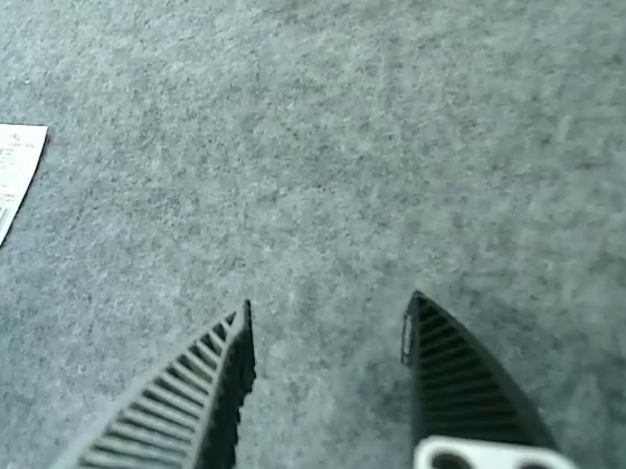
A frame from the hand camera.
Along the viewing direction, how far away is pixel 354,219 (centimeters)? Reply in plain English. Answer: Somewhere near 16.1 centimetres.
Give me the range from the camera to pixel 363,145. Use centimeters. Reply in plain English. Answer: 17.1 centimetres, roughly.
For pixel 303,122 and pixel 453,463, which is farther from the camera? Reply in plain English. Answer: My answer is pixel 303,122.
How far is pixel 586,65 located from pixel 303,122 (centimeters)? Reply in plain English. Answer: That's roughly 9.1 centimetres.
